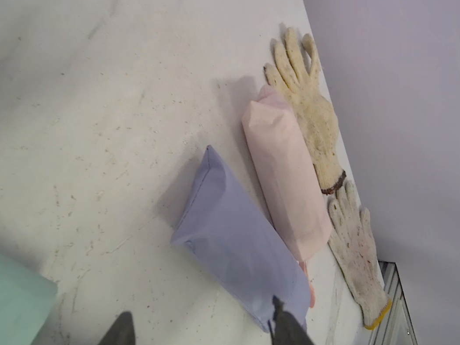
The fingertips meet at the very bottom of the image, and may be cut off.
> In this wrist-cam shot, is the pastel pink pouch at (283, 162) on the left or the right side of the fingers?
right
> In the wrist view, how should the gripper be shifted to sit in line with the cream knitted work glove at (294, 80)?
right: 110 millimetres, up: 1 millimetre
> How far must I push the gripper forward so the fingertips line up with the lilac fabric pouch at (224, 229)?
about 116 millimetres
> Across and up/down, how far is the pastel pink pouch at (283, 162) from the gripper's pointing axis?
right: 71 millimetres, down: 45 millimetres
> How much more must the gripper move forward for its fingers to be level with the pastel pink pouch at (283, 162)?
about 197 millimetres
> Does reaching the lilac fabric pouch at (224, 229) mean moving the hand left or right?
right
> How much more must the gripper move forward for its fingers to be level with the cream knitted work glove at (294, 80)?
about 330 millimetres
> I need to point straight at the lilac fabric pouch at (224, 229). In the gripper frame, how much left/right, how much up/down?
right: 10 millimetres, down: 57 millimetres
